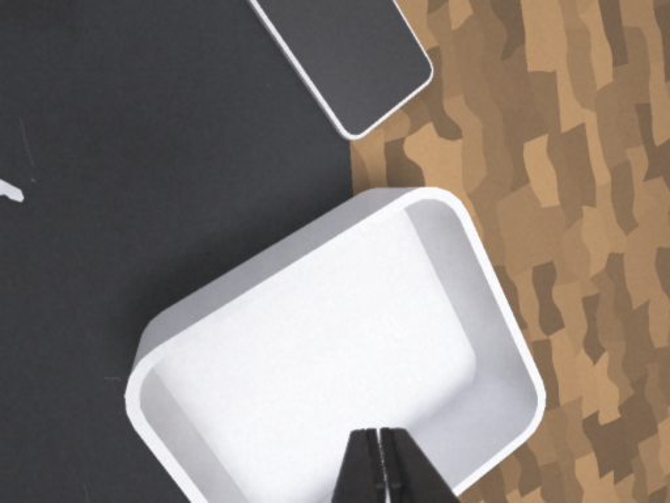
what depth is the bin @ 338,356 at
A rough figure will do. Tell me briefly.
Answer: Maybe 0.29 m.
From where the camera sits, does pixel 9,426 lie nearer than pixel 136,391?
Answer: nope
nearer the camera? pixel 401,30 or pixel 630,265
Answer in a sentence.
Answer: Pretty sure it's pixel 401,30.
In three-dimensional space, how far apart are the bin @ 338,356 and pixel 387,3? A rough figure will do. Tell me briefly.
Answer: Close to 0.22 m.
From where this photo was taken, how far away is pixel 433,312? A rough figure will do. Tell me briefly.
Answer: Roughly 0.31 m from the viewpoint.
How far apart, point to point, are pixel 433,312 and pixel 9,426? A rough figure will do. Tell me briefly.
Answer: About 0.25 m apart.
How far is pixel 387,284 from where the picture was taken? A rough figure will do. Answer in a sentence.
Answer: I'd estimate 0.30 m.
